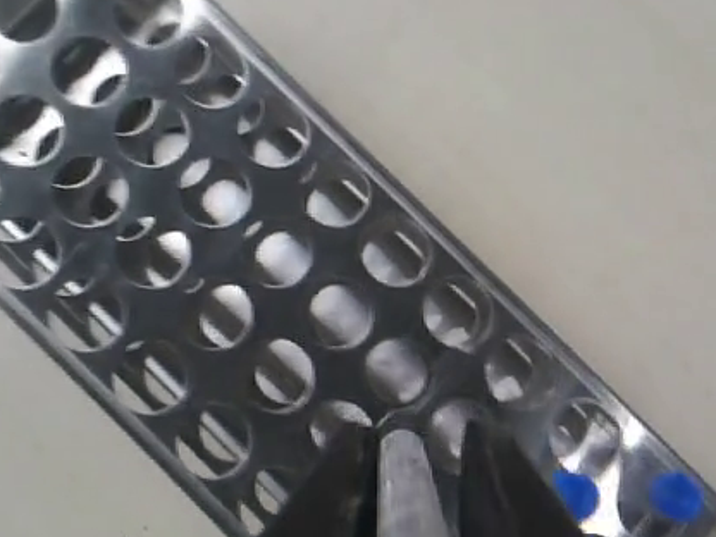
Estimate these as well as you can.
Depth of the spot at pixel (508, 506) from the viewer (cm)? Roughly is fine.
9 cm.
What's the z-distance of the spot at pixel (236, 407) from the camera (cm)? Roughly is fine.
26 cm.
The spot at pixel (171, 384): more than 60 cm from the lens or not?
No.
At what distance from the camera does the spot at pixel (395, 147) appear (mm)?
349 mm.
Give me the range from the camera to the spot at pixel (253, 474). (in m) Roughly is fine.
0.25 m.
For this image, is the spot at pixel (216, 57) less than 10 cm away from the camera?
No.
